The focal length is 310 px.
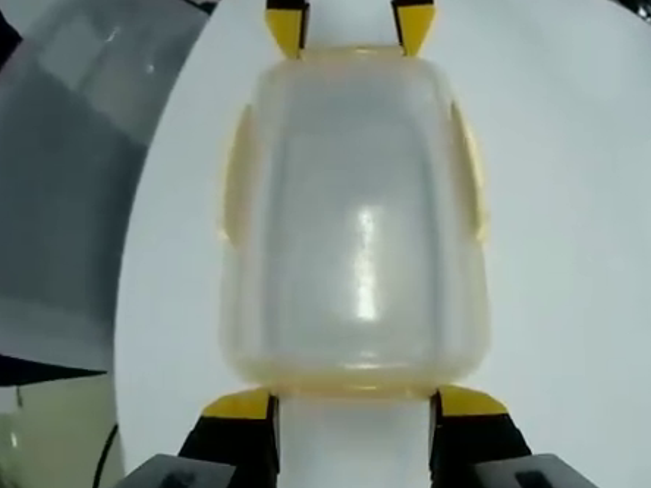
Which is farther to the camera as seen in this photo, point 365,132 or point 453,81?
point 453,81

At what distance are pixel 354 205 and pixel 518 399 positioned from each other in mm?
165

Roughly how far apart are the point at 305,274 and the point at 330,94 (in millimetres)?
133

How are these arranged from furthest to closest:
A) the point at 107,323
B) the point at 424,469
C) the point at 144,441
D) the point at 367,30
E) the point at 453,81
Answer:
1. the point at 367,30
2. the point at 453,81
3. the point at 107,323
4. the point at 144,441
5. the point at 424,469

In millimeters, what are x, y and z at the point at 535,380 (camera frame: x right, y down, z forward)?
(136, 91, 156)

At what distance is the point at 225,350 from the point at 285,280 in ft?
0.214

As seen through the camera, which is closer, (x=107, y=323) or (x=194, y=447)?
(x=194, y=447)

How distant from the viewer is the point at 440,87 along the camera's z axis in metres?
0.220

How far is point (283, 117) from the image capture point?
0.209m

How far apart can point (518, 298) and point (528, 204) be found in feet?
0.235

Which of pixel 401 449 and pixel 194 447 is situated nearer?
pixel 194 447

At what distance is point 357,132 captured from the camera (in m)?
0.197

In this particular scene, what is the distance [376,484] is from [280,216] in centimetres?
17.9

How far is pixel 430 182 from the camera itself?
183 millimetres

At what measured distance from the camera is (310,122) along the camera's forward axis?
0.204m

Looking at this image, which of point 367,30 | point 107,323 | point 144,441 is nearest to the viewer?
point 144,441

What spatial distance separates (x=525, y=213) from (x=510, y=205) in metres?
0.013

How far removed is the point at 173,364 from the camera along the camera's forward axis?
186 millimetres

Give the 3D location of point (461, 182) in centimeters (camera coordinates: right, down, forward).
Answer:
(8.7, -4.0, 18.4)

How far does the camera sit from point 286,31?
15.9 centimetres

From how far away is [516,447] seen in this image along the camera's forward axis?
0.058 metres

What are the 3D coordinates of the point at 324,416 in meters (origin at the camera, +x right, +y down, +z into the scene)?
(-0.002, 0.104, 0.167)

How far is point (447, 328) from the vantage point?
0.156 metres
